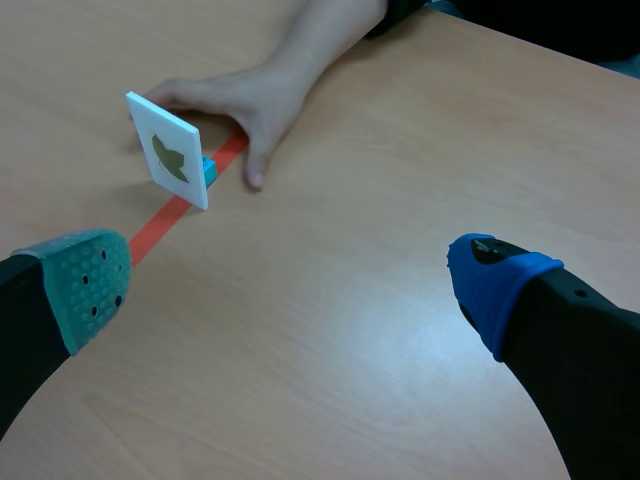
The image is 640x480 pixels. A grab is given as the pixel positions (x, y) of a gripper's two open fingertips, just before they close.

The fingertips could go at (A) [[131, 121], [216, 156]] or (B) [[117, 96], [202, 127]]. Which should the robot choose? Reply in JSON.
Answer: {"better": "A", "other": "slips"}

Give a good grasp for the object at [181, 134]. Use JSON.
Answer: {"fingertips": [[129, 121], [212, 162]]}

